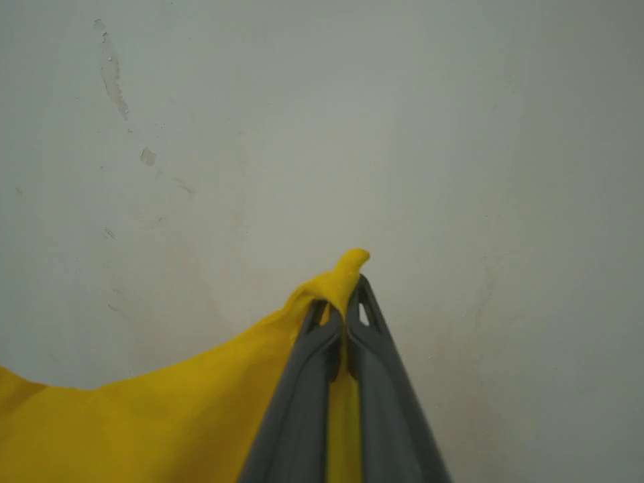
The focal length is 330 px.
distance camera the point at (177, 243)
Use meters.
Answer: 0.360 m
From the camera's viewpoint, is the point at (606, 329) closer in than the point at (121, 131)? Reply YES or NO.
Answer: YES
Measure the point at (606, 329) to the point at (323, 259), straight line. Use meters.
Answer: 0.262 m
Along the viewing direction, how far away is the point at (608, 259) (meters)?
Answer: 0.255 m
Measure the straight-line distance from the point at (640, 158) to the point at (177, 243). Use meters.
Answer: 0.426 m
